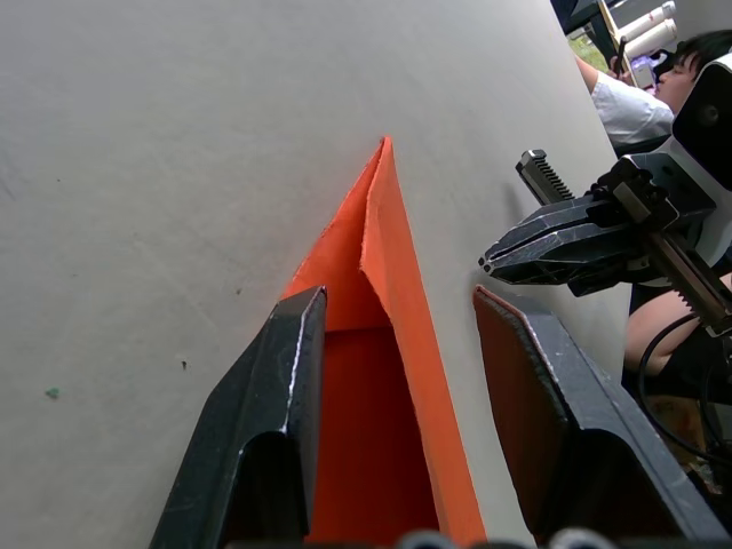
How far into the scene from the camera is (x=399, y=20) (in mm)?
215

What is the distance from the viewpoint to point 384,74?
0.612 ft

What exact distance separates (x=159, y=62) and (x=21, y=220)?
0.169 feet

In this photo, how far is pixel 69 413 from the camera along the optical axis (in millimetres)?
74

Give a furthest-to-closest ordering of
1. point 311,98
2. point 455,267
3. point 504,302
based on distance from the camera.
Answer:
point 455,267 > point 311,98 > point 504,302

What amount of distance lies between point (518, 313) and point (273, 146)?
0.274 feet

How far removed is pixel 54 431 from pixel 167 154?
2.38 inches

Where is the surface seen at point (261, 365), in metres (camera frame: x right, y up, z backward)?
(-0.015, -0.014, -0.068)

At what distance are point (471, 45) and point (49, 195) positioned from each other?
273 millimetres

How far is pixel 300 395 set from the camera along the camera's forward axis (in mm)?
64

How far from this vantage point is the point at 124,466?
78mm

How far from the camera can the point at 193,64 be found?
0.371ft

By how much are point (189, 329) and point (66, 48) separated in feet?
0.206

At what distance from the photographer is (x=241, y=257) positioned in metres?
0.108

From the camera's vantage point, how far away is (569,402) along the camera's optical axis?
2.40 inches

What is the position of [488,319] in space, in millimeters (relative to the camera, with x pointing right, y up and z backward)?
(25, -9, -90)

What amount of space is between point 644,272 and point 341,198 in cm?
14.6

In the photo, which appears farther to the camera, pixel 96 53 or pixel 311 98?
pixel 311 98

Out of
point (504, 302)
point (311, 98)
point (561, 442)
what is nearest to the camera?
point (561, 442)

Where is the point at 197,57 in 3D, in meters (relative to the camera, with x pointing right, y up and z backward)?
(-0.043, 0.055, -0.115)

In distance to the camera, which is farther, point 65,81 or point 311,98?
point 311,98

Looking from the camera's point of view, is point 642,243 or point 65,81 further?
point 642,243

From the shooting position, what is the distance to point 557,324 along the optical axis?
0.074 m
